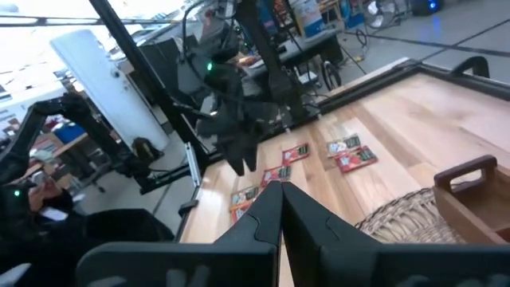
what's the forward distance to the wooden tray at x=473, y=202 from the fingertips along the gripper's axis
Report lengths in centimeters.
roughly 18.7 cm

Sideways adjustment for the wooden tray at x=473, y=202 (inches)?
10.6 in right

